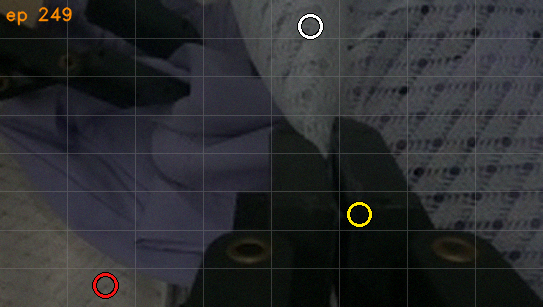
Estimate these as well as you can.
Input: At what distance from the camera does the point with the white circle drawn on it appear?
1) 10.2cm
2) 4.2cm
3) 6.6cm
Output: 1)
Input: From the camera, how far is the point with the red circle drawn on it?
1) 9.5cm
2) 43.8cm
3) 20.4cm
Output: 3)
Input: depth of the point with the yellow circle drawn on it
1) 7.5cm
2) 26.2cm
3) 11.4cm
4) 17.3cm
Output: 1)
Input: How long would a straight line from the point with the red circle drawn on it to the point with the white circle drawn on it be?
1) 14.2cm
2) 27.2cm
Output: 1)
